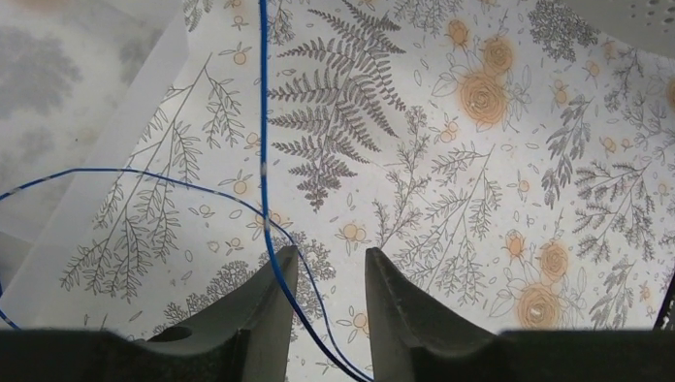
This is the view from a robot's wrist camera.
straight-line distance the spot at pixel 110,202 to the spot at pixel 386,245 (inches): 7.1
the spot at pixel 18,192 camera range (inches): 9.4
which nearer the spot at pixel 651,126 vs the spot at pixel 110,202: spot at pixel 110,202
